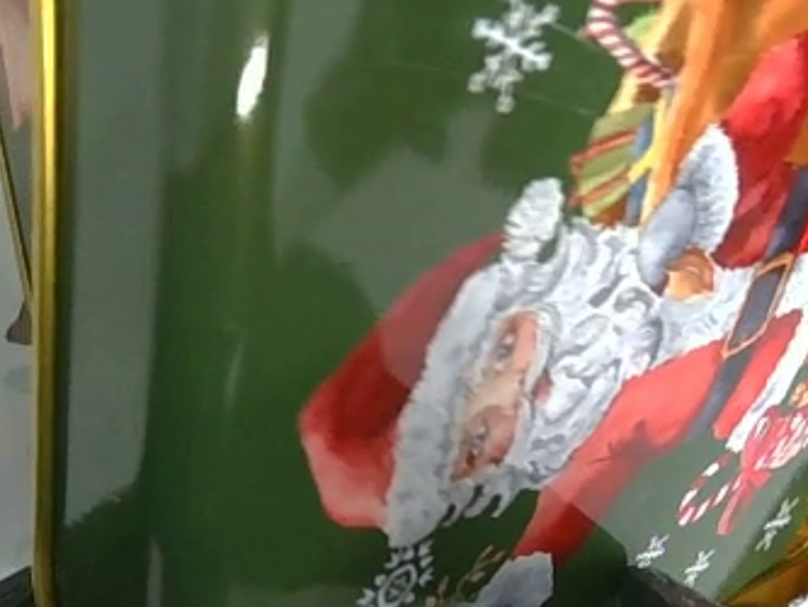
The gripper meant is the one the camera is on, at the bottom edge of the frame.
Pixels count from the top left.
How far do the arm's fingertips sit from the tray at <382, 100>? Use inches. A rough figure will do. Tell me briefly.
About 4 in.
